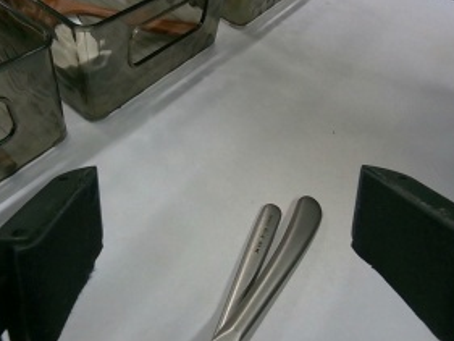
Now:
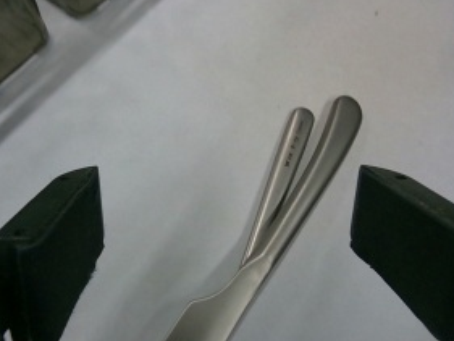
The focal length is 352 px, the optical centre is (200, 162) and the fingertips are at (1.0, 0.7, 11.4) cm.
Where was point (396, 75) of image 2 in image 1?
[350, 182]
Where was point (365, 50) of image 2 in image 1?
[325, 161]
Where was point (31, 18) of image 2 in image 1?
[56, 120]
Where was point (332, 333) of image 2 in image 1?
out of view
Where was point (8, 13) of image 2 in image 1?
[40, 116]
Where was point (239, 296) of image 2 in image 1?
out of view
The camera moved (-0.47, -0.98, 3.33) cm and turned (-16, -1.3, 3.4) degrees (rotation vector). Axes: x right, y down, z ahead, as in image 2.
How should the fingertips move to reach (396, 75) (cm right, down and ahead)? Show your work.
Match in image 1: (350, 182)
Lens distortion: small
With the camera's turn undone = (350, 182) rotated by (16, 1.3, -3.4) degrees = (362, 72)
Disparity in x = 362 - 396 = -34 px
Pixels from centre = 362 - 200 = 162 px
Depth = (focal length * move right - pixels from centre * move ahead) / disparity = (352 * (-0.47) - 162 * 3.33) / (-34) = (-165.44 - 539.46) / (-34) = -704.9 / (-34) = 20.7 cm
Right of the camera: about 11.7 cm
Down from the camera: about -5.2 cm
From the fingertips = (right, down, depth) - fingertips = (11.7, -5.2, 20.7) - (1.0, 0.7, 11.4) = (10.7, -5.9, 9.3) cm
Is that point where the fingertips would close? no
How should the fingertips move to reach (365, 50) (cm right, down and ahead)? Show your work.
Match in image 1: (325, 161)
Lens distortion: small
With the camera's turn undone = (325, 161) rotated by (16, 1.3, -3.4) degrees = (337, 51)
Disparity in x = 337 - 365 = -28 px
Pixels from centre = 337 - 200 = 137 px
Depth = (focal length * move right - pixels from centre * move ahead) / disparity = (352 * (-0.47) - 137 * 3.33) / (-28) = (-165.44 - 456.21) / (-28) = -621.65 / (-28) = 22.2 cm
Right of the camera = (x - centre x) * depth / focal length = (365 - 200) * 22.2 / 352 = 10.4 cm
Down from the camera = (y - centre y) * depth / focal length = (50 - 162) * 22.2 / 352 = -7.1 cm
From the fingertips = (right, down, depth) - fingertips = (10.4, -7.1, 22.2) - (1.0, 0.7, 11.4) = (9.4, -7.8, 10.8) cm
Is that point where the fingertips would close? no
